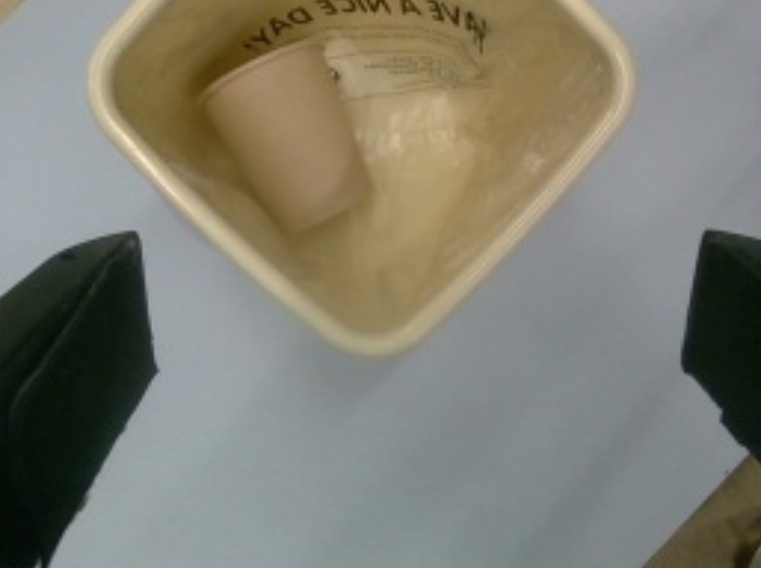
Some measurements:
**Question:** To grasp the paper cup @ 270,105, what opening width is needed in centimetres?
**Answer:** 5.8cm

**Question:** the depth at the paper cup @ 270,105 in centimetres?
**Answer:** 30.2cm

